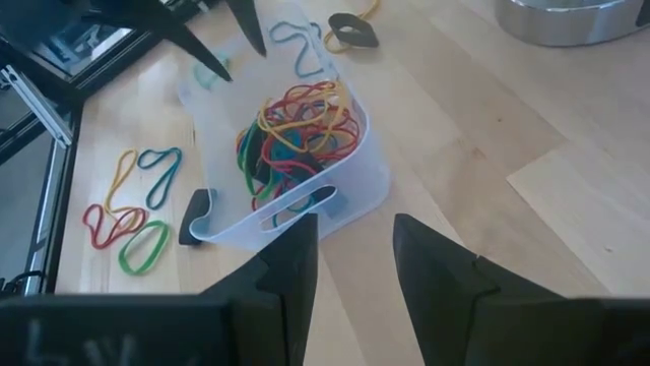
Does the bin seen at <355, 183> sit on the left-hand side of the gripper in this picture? no
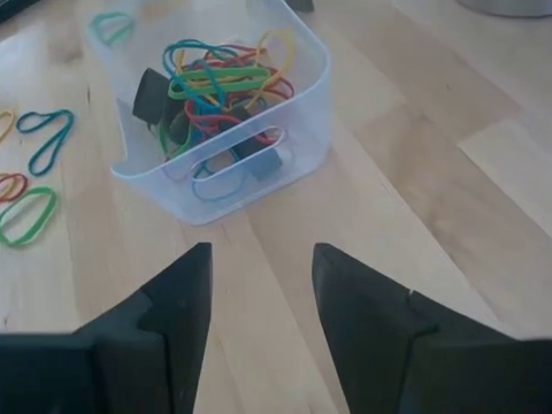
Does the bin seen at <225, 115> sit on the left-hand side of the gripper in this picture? yes
